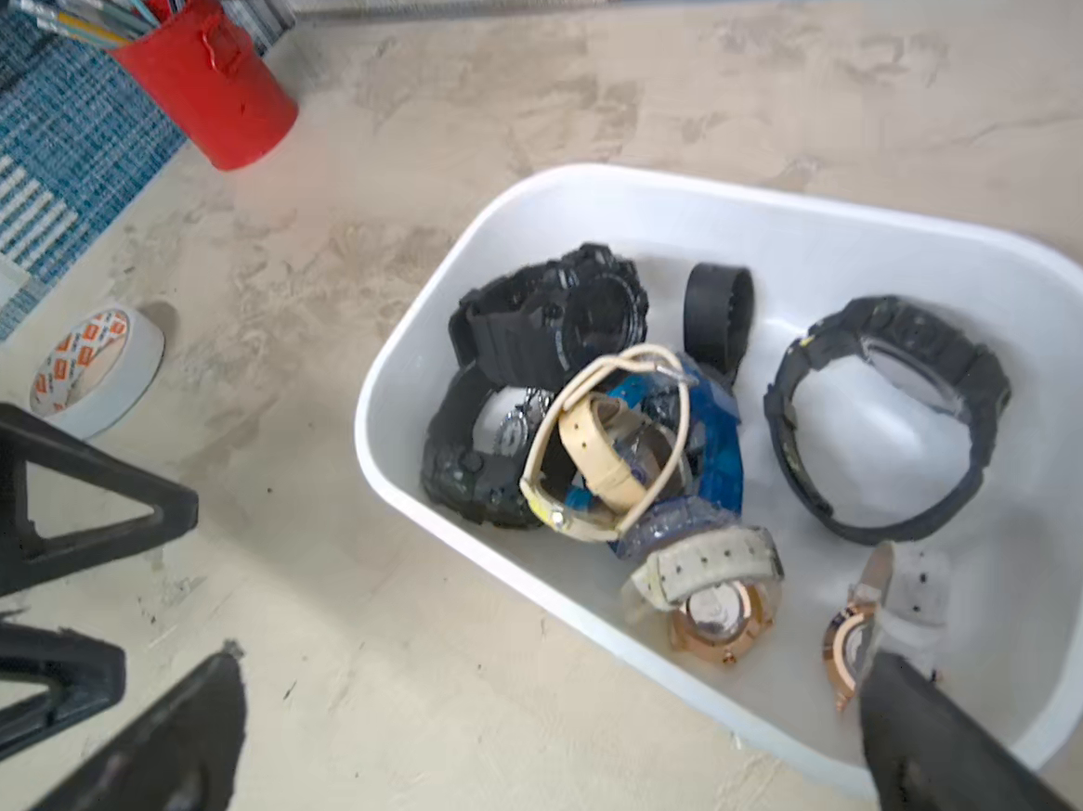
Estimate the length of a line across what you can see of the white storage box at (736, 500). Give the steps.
Real size ≈ 16.8 cm
Edges: (689, 701), (808, 197)
Size in pixels = sqrt((808 - 689)^2 + (701 - 197)^2) = 518 px
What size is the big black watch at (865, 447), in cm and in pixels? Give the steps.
Real size ≈ 7.8 cm
Edges: (821, 522), (943, 319)
Size in pixels = sqrt((943 - 821)^2 + (522 - 319)^2) = 237 px
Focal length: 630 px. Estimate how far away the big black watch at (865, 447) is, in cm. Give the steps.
Distance = focal length * real size / size in pixels = 630 * 7.8 / 237 = 20.7 cm
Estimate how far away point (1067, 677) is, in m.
0.140
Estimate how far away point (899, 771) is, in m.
0.086
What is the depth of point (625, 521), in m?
0.226
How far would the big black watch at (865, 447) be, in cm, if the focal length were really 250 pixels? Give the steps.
Distance = focal length * real size / size in pixels = 250 * 7.8 / 237 = 8.2 cm
